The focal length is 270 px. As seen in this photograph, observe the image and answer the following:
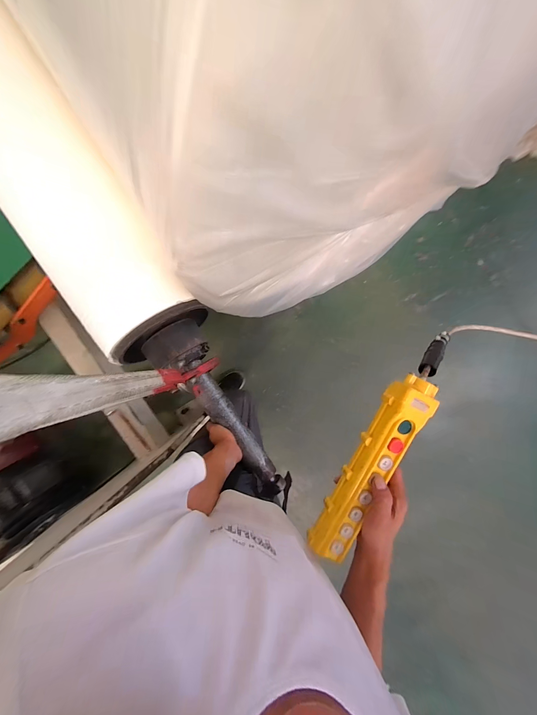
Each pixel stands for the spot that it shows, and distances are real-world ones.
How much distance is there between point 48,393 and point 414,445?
2.29 m

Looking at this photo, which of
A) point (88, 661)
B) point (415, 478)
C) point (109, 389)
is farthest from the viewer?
point (415, 478)

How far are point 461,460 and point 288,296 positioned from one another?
156.2 centimetres

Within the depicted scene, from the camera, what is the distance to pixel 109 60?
393 mm

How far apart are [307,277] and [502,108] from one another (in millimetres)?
593

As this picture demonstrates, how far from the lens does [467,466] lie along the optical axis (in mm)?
1644

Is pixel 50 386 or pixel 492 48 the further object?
pixel 492 48

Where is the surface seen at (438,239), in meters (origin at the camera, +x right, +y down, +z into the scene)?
(0.936, -0.648, 1.486)

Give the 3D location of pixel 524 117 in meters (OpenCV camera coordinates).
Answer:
(0.511, -0.480, 0.539)

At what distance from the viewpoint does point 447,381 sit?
1.73 metres

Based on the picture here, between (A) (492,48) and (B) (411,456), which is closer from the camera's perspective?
(A) (492,48)

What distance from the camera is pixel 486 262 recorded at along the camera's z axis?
63.63 inches

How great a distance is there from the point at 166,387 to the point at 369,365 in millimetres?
1326

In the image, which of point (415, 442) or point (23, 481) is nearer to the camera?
point (23, 481)

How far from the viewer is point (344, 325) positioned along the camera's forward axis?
1.52 metres

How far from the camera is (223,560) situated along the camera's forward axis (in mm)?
224

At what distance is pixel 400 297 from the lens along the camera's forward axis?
59.47 inches

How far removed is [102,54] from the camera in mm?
386

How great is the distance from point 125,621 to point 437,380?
80.68 inches

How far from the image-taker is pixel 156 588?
153mm

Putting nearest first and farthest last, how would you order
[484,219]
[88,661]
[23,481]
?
1. [88,661]
2. [23,481]
3. [484,219]

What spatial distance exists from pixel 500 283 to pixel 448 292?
0.37 metres

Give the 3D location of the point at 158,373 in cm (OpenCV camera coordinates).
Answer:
(-16.7, 2.5, 40.8)
